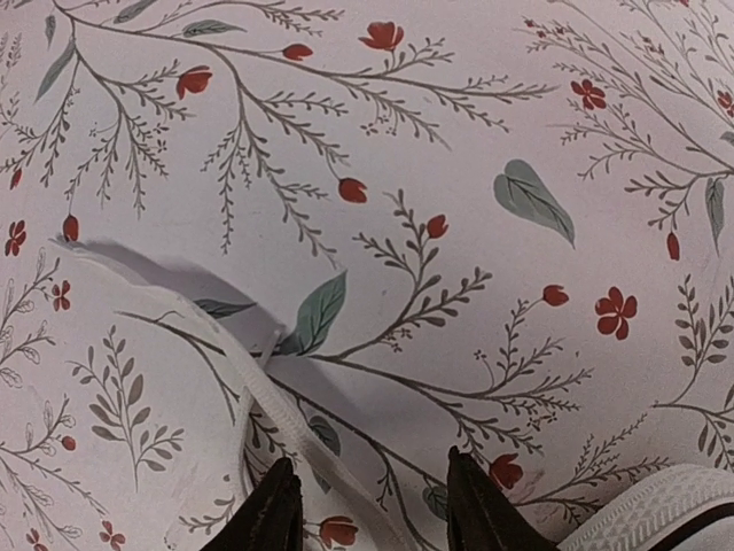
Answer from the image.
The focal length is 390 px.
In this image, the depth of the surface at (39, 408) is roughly 0.11 m.
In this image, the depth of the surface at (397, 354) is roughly 0.11 m.
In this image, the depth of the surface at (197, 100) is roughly 0.13 m.
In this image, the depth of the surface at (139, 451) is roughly 0.11 m.
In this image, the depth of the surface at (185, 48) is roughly 0.13 m.
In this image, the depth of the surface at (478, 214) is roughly 0.11 m.
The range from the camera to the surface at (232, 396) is 0.11 m.
